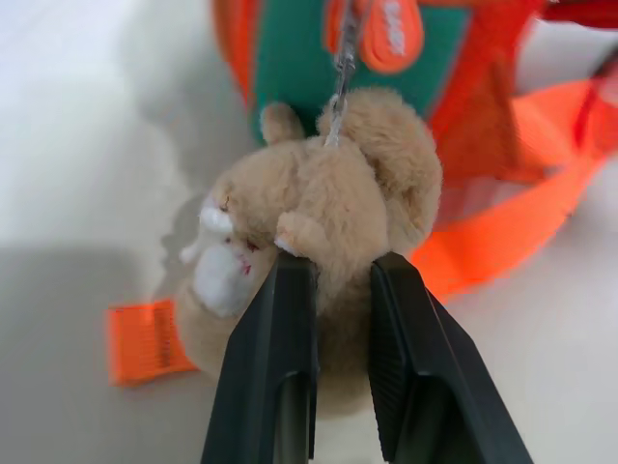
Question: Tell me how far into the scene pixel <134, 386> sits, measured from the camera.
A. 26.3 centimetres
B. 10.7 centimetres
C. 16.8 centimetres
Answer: B

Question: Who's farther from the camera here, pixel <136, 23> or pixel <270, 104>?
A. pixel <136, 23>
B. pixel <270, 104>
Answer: A

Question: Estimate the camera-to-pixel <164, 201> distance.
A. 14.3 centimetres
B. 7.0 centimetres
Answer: A

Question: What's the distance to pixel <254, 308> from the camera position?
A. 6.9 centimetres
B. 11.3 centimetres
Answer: A

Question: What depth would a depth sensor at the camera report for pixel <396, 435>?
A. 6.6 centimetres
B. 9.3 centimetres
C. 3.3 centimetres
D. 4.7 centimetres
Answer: A

